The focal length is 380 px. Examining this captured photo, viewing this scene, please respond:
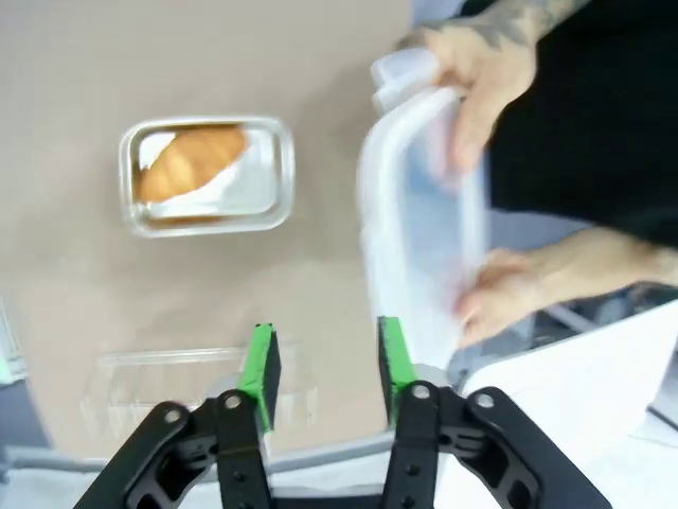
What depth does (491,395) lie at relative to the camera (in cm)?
9.7

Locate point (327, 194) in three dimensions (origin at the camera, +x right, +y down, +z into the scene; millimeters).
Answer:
(-20, -86, 487)

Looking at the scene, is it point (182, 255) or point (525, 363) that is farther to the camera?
point (525, 363)

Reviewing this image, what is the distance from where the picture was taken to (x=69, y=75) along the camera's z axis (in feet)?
1.15

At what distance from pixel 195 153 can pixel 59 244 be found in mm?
233

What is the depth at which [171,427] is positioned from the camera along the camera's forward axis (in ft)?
0.29

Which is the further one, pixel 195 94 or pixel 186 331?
pixel 186 331

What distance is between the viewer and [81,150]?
0.38 meters

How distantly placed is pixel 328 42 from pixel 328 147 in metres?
0.14

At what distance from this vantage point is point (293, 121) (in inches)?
17.70

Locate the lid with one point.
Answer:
(424, 245)

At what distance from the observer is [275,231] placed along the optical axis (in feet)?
1.58

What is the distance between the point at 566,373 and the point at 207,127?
3.244ft

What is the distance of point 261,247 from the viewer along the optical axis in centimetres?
48.2

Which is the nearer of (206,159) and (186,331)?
(206,159)

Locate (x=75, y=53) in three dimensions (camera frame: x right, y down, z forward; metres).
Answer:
(-0.335, -0.260, 0.346)

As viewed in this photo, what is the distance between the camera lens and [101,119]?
1.249 feet

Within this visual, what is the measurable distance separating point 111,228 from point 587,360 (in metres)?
1.12
